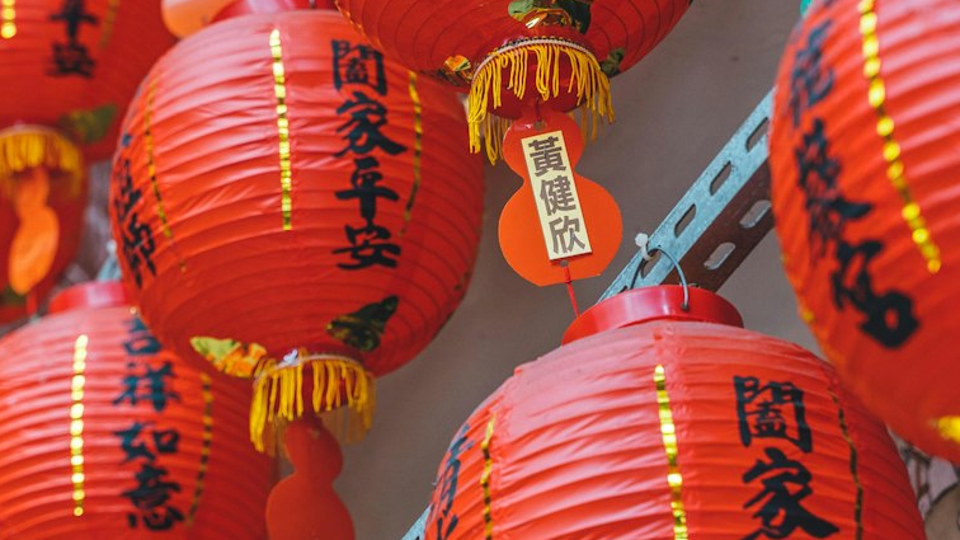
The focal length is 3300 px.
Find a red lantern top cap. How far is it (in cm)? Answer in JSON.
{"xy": [654, 310], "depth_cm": 227.0}
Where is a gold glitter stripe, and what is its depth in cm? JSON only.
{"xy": [678, 512], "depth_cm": 205.6}
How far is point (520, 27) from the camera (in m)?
2.41
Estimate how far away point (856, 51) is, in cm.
191.2
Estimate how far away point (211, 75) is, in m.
2.68
